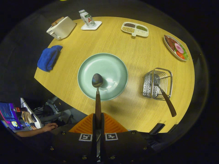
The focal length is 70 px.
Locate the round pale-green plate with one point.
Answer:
(104, 76)

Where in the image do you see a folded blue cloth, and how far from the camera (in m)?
(48, 58), 0.303 m

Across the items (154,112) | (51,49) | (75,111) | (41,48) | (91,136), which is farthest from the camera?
(75,111)

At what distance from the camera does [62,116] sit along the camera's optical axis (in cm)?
106.4

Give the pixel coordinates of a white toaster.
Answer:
(61, 27)

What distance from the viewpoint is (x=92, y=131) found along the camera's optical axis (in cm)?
7.5

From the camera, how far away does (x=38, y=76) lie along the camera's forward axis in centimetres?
38.2

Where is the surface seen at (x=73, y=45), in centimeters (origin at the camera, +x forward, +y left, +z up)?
(37.3, 20.9, 26.6)

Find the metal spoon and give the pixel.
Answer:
[98, 91]

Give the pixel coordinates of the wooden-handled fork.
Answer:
[166, 96]

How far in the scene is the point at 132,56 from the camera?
30.7cm

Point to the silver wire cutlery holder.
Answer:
[158, 81]

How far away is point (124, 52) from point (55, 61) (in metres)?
0.41

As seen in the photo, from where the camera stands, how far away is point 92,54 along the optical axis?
1.119 feet

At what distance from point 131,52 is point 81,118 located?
124.6 cm

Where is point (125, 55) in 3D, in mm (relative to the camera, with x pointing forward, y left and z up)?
(314, -75, 138)

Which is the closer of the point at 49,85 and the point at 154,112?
the point at 154,112

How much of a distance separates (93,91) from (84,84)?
0.05 meters

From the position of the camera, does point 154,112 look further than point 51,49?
No

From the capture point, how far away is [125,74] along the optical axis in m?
0.28

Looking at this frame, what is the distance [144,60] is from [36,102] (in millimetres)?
1614

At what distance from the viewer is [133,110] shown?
0.28m

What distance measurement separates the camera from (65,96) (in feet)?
1.08
